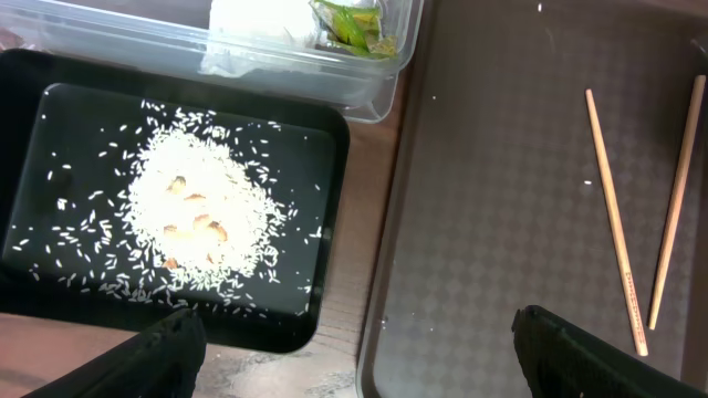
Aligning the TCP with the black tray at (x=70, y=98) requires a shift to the left.
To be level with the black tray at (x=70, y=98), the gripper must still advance 24 centimeters.
